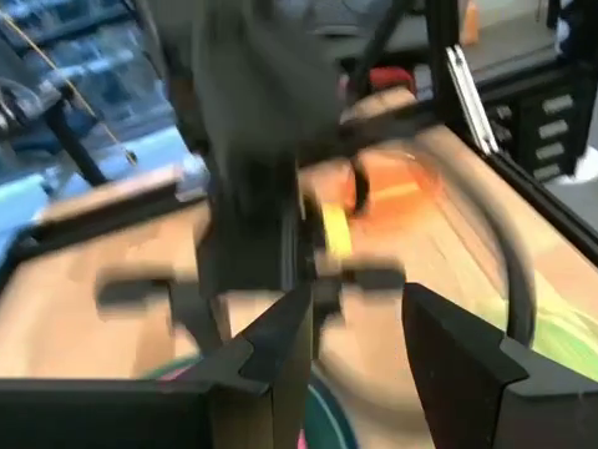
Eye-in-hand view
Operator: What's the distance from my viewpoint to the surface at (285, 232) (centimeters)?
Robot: 18.9 cm
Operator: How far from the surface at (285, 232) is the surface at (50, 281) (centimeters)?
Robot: 53.8 cm
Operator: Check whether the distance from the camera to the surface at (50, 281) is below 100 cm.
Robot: Yes
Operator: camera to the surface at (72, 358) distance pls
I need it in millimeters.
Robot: 462 mm
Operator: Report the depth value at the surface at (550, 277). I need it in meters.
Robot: 0.364 m
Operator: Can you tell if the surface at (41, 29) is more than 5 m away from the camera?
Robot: No
